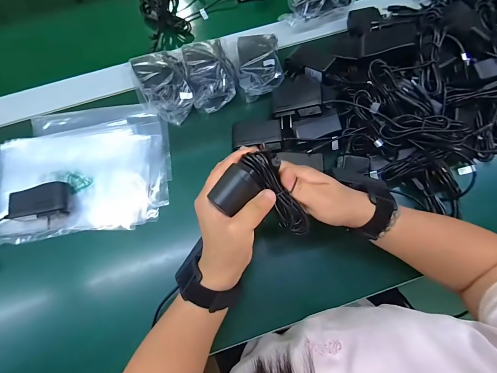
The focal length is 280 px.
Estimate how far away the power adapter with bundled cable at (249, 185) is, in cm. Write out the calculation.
Edge pixels: (207, 195), (308, 230)
Actual size: about 10.0 cm
Size in pixels = sqrt((308 - 207)^2 + (230 - 195)^2) = 107 px
Depth = focal length * actual size / size in pixels = 280 * 10.0 / 107 = 26.2 cm
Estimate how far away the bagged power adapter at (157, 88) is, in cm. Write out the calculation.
Edge pixels: (153, 52), (177, 125)
Actual size: about 11.6 cm
Size in pixels = sqrt((177 - 153)^2 + (125 - 52)^2) = 77 px
Depth = focal length * actual size / size in pixels = 280 * 11.6 / 77 = 42.2 cm
